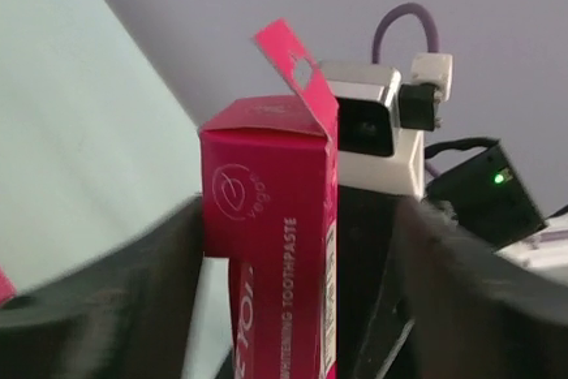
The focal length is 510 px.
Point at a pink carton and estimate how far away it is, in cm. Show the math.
Position in the image: (270, 154)
Edges: (206, 237), (334, 237)
Size in pixels = 334 − 206 = 128 px
Physical size ≈ 3.2 cm
Depth = focal length × physical size / size in pixels = 510 × 3.2 / 128 = 12.8 cm
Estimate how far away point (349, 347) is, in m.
0.200
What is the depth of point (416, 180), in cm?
24.4
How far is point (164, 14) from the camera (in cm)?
86.7
